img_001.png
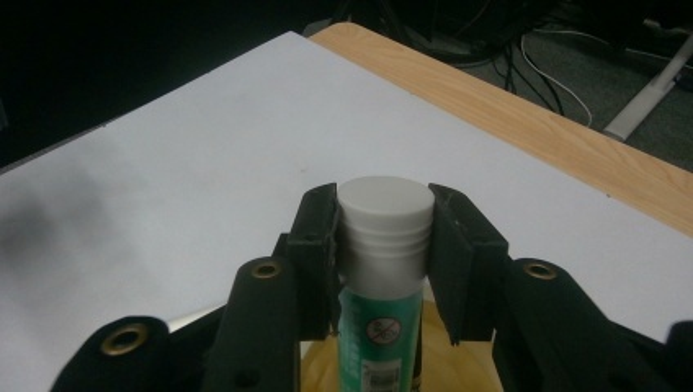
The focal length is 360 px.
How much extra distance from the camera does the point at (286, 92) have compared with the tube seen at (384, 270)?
29.5 centimetres
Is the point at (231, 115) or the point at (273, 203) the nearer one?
the point at (273, 203)
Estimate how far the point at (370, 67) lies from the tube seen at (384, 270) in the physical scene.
39.0 centimetres
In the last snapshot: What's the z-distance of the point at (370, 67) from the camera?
43.6 centimetres
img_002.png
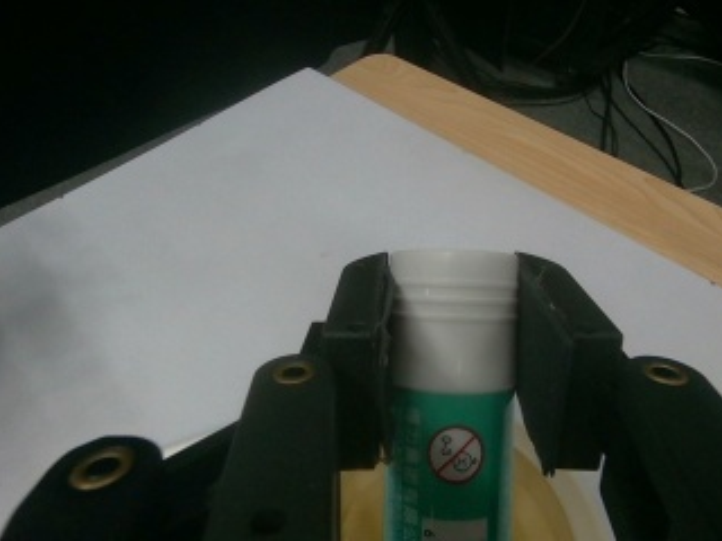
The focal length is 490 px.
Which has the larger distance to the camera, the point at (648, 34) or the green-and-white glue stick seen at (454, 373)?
the point at (648, 34)
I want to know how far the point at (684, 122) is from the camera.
135.0 centimetres
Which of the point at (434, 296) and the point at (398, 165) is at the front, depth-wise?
the point at (434, 296)
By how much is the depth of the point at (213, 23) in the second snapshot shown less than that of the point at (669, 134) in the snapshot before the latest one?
61.7 centimetres
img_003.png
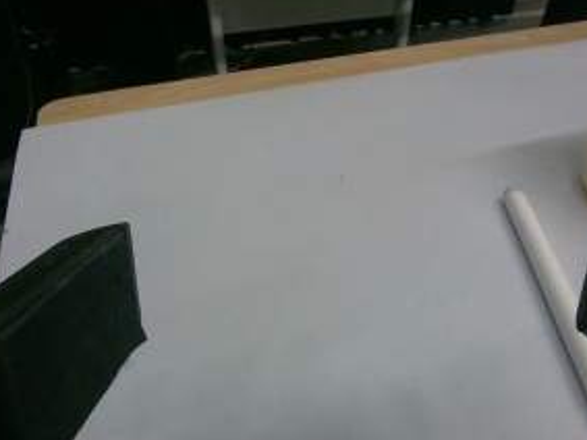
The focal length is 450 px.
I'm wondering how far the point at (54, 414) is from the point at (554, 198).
28.9 centimetres
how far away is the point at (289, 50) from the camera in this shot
207.3 centimetres
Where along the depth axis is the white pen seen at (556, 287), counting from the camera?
20.6 centimetres
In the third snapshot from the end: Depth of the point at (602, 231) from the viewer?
26.3 centimetres
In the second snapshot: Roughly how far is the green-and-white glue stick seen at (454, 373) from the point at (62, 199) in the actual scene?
40.6 centimetres
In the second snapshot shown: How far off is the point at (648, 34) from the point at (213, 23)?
161.0 centimetres
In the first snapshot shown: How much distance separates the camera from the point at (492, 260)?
7.1 centimetres
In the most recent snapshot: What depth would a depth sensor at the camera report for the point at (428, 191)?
28.2 centimetres
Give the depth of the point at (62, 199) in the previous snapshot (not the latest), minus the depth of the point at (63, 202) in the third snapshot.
11.6 centimetres
